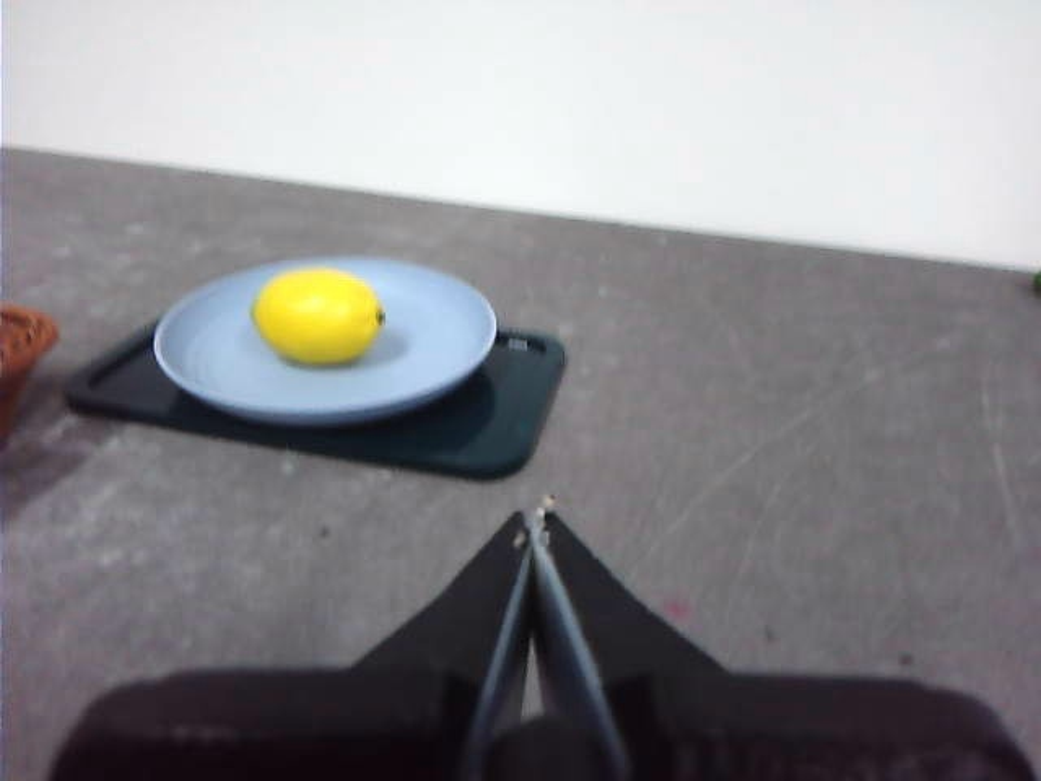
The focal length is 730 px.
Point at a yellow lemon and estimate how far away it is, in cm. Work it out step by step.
Pixel: (321, 314)
Endpoints: (252, 316), (383, 316)
Span in the image = 383 - 252 = 131 px
Real span ≈ 7.3 cm
Depth = focal length · real span / span in the image = 730 · 7.3 / 131 = 40.7 cm
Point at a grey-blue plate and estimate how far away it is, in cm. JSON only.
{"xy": [431, 349], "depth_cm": 46.7}
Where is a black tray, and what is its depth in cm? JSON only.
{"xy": [490, 427], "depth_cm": 40.8}
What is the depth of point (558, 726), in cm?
9.2
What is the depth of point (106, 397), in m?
0.405
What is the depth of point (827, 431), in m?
0.432
